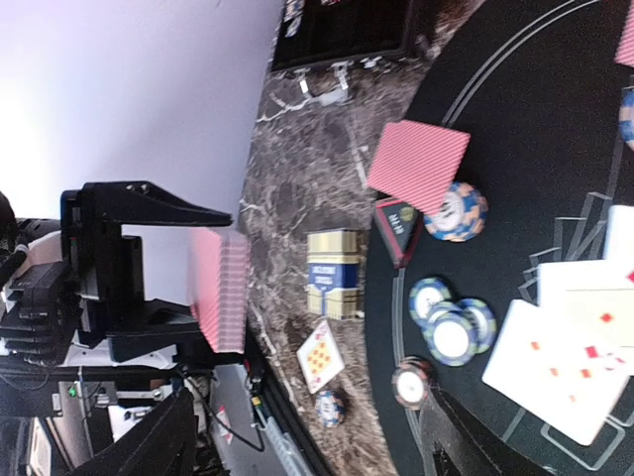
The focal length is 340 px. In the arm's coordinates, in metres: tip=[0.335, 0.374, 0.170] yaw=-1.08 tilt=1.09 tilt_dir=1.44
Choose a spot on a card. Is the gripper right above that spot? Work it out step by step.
Card: pixel (542, 366)
Spot straight below the gripper: (524, 333)
Gap right in the picture: about 0.014 m
Gap up in the picture: about -0.020 m
Picture right, in the arm's axes = (cos(yaw), sin(yaw)) = (cos(-1.08), sin(-1.08)) = (0.471, -0.882)
Picture up, in the arm's axes = (-sin(yaw), cos(yaw)) = (0.882, 0.471)
Move = gap right * picture right + gap up * picture up = 0.014 * (0.471, -0.882) + (-0.020) * (0.882, 0.471) = (-0.011, -0.022) m
Target = tip + move = (0.335, 0.374) + (-0.011, -0.022) = (0.324, 0.352) m
Length of the move = sqrt((-0.011)^2 + (-0.022)^2) = 0.025 m
Lined up (within 0.02 m)? 0.025 >= 0.02, so no
